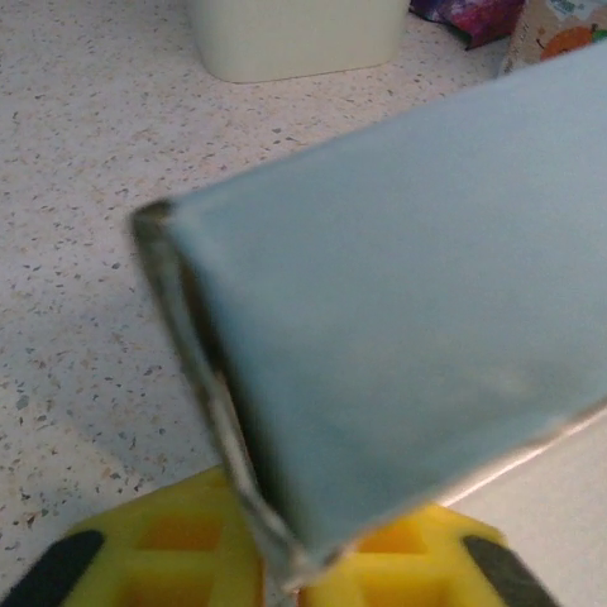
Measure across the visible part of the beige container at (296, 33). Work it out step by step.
Real size ~ 11.6 cm
Opposite edges: (196, 41), (400, 41)
Size in pixels = 400 - 196 = 204 px
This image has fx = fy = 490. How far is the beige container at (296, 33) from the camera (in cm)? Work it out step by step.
Distance = focal length * real size / size in pixels = 490 * 11.6 / 204 = 27.9 cm
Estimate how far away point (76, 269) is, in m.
0.20
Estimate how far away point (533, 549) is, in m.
0.14
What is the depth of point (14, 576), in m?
0.14
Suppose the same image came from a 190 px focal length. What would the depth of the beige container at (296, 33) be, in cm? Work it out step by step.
Distance = focal length * real size / size in pixels = 190 * 11.6 / 204 = 10.8 cm
